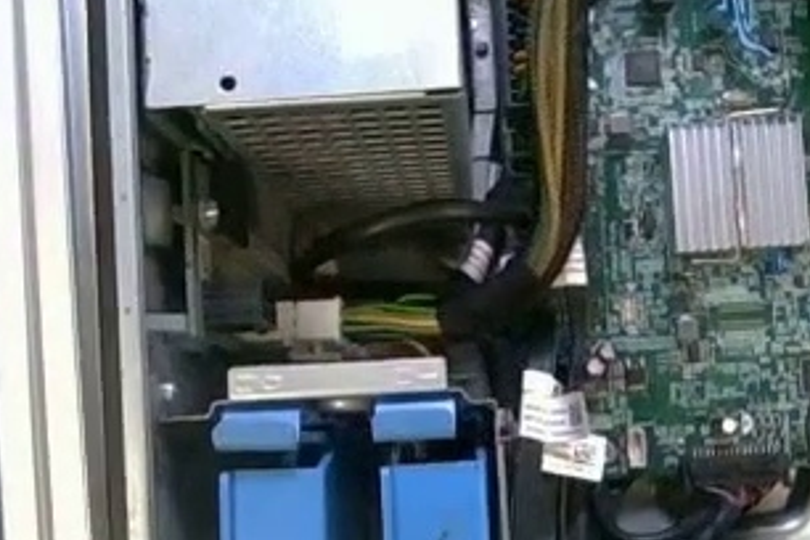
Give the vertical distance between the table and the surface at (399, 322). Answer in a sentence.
It's 9.1 centimetres up.

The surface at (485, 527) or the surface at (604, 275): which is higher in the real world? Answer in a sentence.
The surface at (485, 527) is higher.

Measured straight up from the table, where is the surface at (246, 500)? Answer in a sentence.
Its height is 15.8 centimetres.

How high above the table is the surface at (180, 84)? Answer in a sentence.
Its height is 16.7 centimetres.

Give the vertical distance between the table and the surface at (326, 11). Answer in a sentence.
Its height is 16.6 centimetres.

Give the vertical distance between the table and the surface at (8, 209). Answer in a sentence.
Its height is 0.0 centimetres.

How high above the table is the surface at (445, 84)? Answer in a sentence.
Its height is 16.5 centimetres.

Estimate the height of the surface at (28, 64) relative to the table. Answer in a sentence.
Its height is 0.0 centimetres.

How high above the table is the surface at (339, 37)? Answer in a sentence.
It's 16.6 centimetres up.

